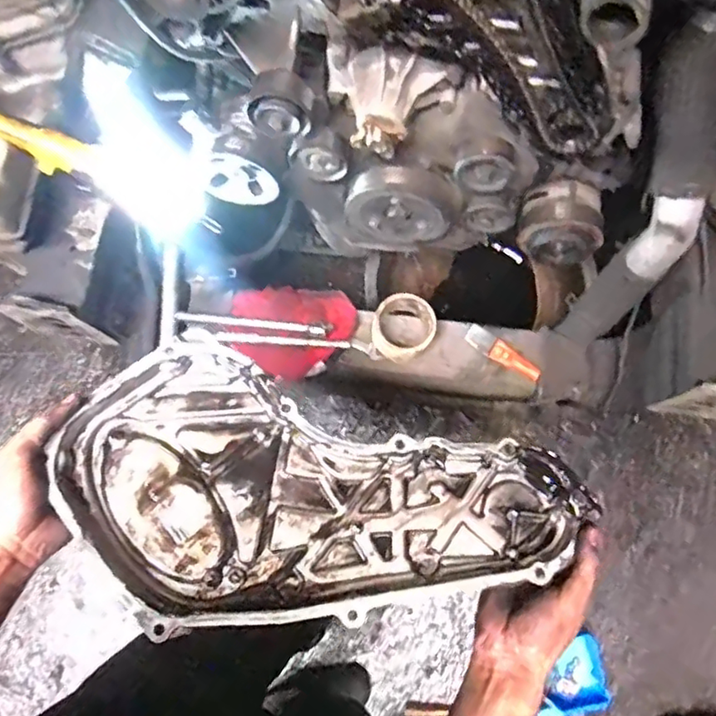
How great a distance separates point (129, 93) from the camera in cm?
83.5

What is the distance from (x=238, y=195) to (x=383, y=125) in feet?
0.972

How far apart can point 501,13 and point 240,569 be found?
1.920ft

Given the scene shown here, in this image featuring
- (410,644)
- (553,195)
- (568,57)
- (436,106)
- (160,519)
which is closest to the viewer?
(160,519)

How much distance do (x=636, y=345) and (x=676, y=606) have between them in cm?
76.8

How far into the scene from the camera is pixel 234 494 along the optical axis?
1.706 feet

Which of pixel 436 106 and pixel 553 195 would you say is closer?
pixel 436 106

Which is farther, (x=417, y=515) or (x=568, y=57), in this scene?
(x=568, y=57)

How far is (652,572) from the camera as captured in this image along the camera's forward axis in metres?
1.354

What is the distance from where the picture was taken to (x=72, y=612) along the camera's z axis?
1328 mm

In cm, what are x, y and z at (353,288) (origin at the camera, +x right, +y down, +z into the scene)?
(-1.0, -17.5, 149.2)

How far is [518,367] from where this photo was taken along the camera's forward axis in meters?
0.884

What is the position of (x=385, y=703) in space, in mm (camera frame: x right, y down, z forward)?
(61, 761, 1283)

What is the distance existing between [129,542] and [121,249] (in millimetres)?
564

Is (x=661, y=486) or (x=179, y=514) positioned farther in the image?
(x=661, y=486)

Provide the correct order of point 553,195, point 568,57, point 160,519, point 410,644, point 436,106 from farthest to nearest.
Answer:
1. point 410,644
2. point 553,195
3. point 436,106
4. point 568,57
5. point 160,519

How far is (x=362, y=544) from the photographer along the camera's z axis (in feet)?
1.677

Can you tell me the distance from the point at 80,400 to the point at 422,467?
0.993ft

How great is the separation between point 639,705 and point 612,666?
9.8cm

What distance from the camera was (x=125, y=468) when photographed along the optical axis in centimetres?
52.5

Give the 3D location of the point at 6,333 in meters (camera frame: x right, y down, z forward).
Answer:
(-0.850, -0.059, 1.452)

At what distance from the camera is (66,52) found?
90.1 centimetres

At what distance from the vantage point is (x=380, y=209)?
862 mm
